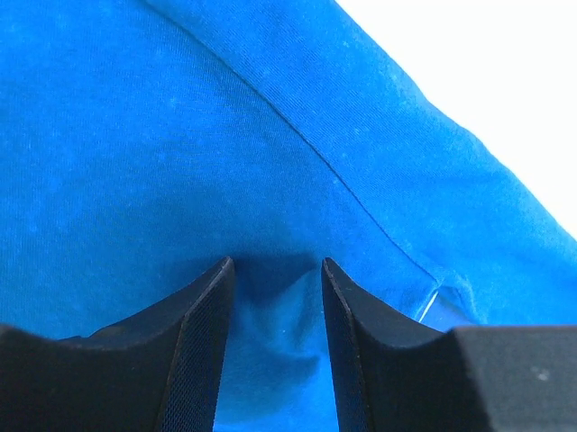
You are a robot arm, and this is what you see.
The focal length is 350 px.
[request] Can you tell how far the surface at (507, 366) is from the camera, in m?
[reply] Close to 0.031 m.
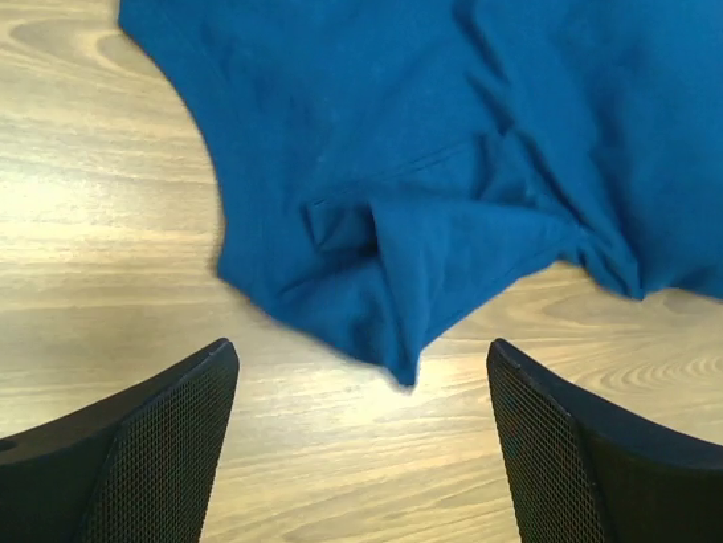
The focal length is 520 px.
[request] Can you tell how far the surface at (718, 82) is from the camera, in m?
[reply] Close to 0.398 m.
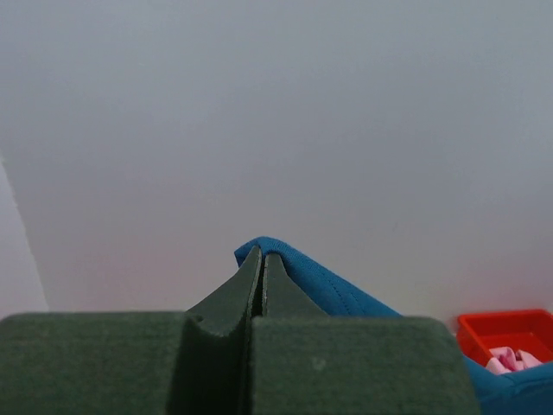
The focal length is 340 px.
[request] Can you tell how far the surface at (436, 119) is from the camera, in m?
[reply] Close to 0.564 m.
